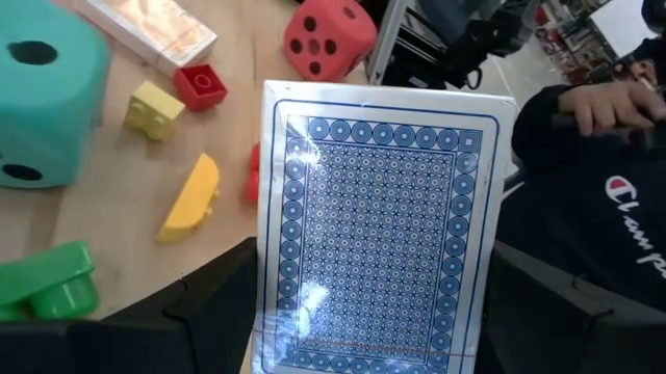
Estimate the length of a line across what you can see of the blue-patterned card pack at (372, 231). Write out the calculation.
Real size: about 6.4 cm
Edge pixels: (260, 227), (493, 237)
Apparent size = sqrt((493 - 260)^2 + (237 - 227)^2) = 233 px
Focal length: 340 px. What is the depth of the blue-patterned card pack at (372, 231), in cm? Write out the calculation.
Depth = focal length * real size / apparent size = 340 * 6.4 / 233 = 9.3 cm
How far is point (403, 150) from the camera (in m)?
0.089
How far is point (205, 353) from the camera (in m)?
0.067
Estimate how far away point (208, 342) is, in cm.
6.9
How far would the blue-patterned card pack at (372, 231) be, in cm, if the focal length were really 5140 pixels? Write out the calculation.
Depth = focal length * real size / apparent size = 5140 * 6.4 / 233 = 141.2 cm
